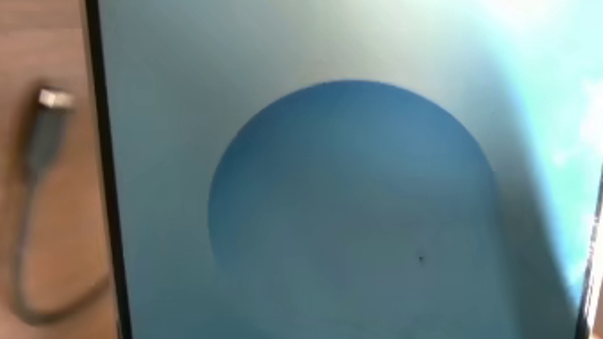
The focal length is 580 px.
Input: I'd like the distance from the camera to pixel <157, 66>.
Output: 7.7 cm
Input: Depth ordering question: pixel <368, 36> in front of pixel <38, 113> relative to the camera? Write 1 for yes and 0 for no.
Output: 1
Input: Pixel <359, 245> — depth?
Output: 8.2 cm
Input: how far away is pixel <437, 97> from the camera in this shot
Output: 7.5 cm
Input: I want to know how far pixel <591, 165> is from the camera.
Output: 7.6 cm
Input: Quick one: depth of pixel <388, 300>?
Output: 8.4 cm
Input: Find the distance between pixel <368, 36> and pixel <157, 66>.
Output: 2.7 cm
